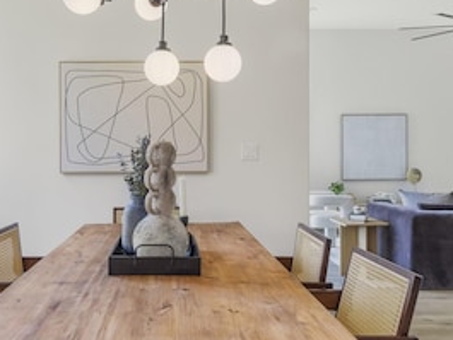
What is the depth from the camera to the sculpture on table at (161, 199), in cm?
184.8
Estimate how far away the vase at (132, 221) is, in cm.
203.3
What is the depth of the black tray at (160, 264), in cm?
183.1
